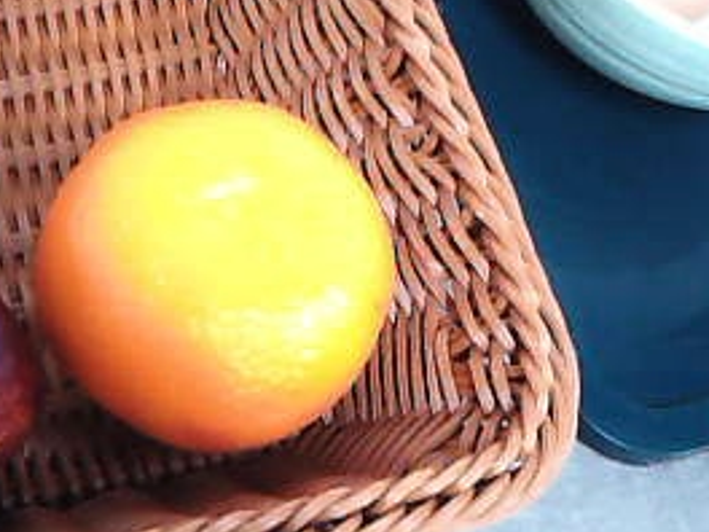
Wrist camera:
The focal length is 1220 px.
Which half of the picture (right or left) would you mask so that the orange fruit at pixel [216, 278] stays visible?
Right.
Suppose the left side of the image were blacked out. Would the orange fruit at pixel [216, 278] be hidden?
Yes.
